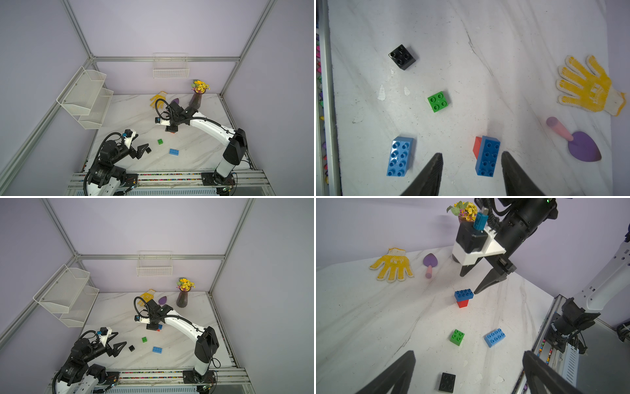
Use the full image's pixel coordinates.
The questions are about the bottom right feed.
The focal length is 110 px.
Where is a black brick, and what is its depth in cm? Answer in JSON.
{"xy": [447, 382], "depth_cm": 24.7}
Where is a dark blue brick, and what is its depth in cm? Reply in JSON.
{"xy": [463, 295], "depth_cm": 39.2}
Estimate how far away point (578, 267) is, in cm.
59.4
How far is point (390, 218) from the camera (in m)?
0.489
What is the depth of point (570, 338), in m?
0.436
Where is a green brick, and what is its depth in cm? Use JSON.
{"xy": [457, 337], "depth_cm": 32.5}
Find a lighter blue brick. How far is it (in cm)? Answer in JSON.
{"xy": [494, 337], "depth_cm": 35.4}
